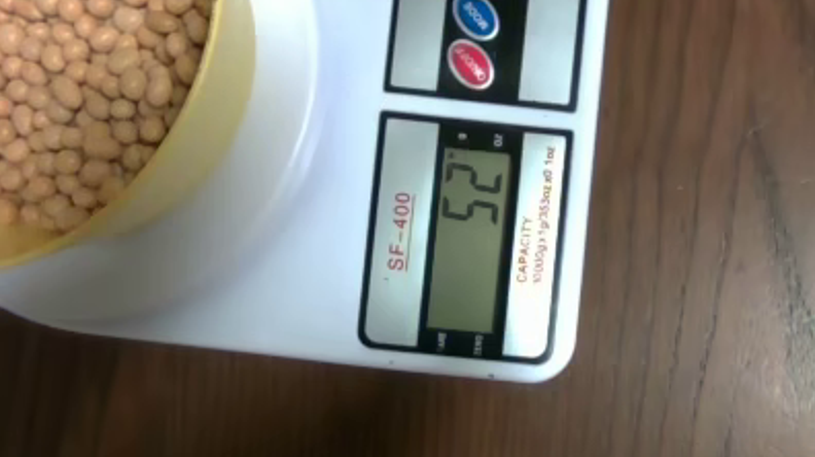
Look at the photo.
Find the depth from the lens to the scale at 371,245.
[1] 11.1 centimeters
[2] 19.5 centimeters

[2]

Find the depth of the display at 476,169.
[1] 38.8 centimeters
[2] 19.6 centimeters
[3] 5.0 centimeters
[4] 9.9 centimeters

[2]

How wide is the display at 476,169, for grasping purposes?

1.9 centimeters.

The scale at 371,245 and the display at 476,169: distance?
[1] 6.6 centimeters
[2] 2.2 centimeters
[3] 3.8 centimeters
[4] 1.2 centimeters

[3]

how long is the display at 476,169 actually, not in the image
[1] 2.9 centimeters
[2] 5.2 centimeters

[2]

